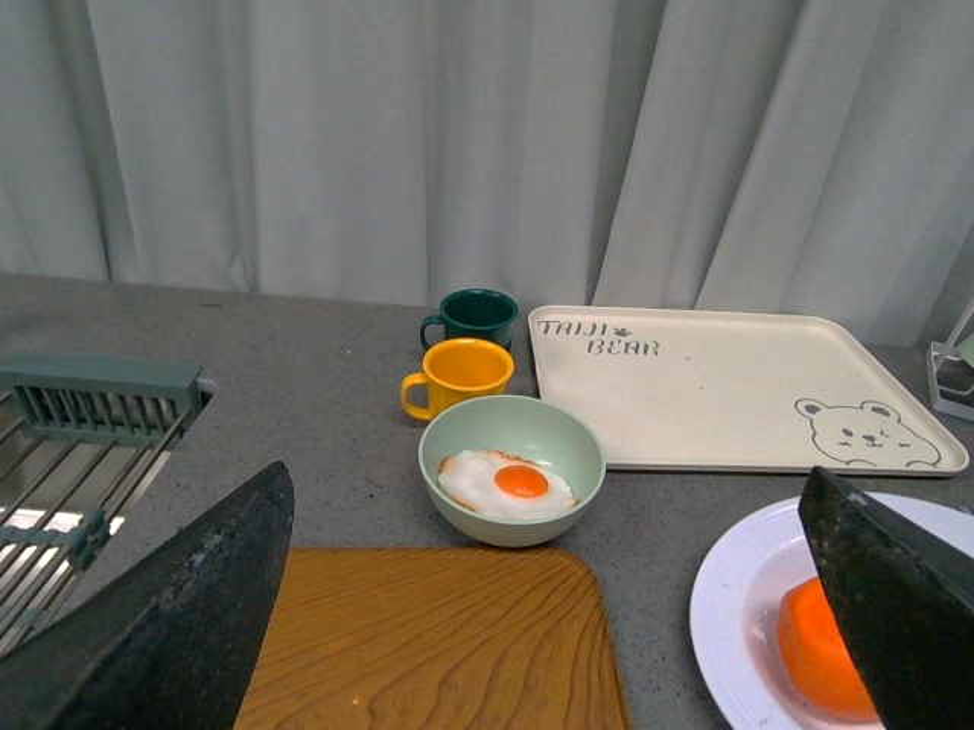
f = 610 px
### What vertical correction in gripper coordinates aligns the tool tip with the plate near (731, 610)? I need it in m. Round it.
0.26 m down

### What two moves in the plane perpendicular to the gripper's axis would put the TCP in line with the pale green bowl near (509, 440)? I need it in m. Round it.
0.01 m to the right, 0.23 m down

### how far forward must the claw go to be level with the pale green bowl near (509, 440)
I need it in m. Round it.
approx. 0.32 m

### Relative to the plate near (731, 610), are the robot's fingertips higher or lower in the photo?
higher

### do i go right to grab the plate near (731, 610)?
yes

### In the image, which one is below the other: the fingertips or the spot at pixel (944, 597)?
the spot at pixel (944, 597)

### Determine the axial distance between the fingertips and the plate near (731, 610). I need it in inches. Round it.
approx. 7 in

